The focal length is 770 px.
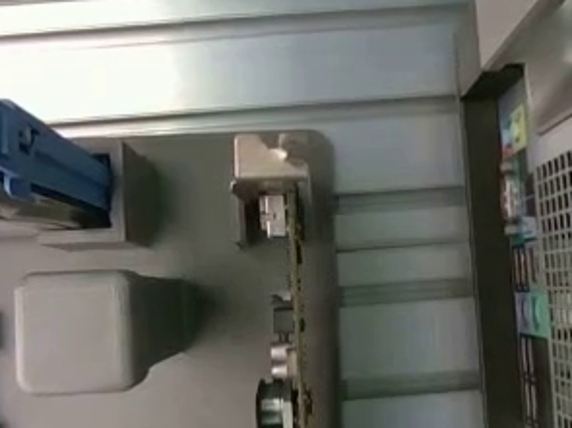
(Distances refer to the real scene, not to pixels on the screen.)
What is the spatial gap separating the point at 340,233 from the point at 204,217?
5.8 centimetres

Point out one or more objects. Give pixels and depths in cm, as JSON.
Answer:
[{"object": "gpu", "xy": [295, 314], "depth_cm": 23.9}]

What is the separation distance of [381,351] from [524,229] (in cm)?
8.1

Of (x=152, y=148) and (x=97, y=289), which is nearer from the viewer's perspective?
(x=97, y=289)

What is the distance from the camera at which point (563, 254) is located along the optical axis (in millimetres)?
245

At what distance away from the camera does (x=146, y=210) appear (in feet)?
1.017

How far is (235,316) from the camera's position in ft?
1.046

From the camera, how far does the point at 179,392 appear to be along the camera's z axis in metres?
0.316

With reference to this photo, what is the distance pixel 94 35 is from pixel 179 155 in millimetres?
65

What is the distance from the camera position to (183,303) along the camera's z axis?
1.030 ft

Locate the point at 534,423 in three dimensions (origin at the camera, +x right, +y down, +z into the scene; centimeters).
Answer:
(9.6, 8.1, 28.6)

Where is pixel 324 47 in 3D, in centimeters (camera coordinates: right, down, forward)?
(1.7, -7.1, 33.2)

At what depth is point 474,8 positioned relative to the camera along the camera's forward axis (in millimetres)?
282

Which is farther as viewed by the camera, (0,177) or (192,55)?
(192,55)

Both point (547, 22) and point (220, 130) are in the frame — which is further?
point (220, 130)

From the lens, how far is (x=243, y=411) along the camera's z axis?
0.315 m

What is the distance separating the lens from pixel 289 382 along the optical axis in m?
0.242

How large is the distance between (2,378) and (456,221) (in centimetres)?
20.1
